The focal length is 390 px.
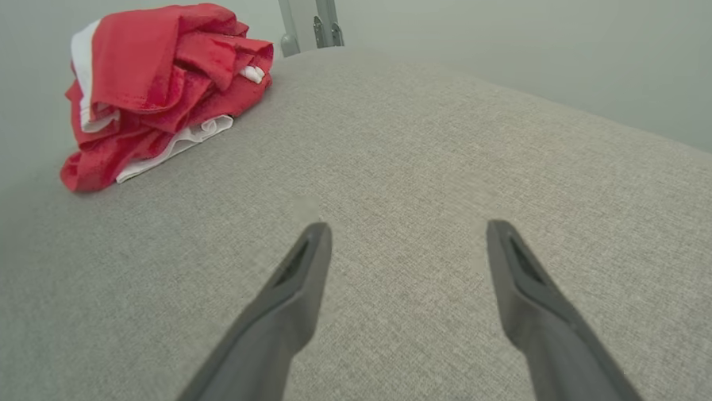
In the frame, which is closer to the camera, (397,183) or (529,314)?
(529,314)

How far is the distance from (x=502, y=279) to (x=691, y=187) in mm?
253

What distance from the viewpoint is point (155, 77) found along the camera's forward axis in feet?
1.080

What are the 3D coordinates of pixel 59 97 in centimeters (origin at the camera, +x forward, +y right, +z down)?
(67.5, -48.2, -16.8)

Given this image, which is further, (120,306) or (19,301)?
(19,301)

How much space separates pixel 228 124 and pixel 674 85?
23.36 inches

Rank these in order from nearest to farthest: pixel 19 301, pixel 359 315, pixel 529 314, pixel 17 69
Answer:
pixel 529 314 → pixel 359 315 → pixel 19 301 → pixel 17 69

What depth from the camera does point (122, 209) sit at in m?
0.321

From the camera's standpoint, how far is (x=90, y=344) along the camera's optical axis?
238 millimetres

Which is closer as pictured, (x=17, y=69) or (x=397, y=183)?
(x=397, y=183)

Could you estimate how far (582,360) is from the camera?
0.211 ft

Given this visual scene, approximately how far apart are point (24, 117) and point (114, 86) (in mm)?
471

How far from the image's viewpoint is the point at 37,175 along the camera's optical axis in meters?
0.398

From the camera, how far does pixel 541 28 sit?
2.022 feet

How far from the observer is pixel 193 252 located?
269 millimetres

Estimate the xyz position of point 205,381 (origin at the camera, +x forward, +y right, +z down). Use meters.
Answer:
(0.066, -0.024, 0.029)

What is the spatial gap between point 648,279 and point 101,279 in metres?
0.332

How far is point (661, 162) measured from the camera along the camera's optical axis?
275mm

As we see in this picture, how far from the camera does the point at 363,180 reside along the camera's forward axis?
29.2 cm

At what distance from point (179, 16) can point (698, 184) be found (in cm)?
42.8

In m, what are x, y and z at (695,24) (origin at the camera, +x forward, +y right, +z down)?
(0.457, 0.440, -0.230)

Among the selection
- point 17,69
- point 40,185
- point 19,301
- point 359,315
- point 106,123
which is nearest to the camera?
point 359,315

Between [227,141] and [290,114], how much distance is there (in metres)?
0.064
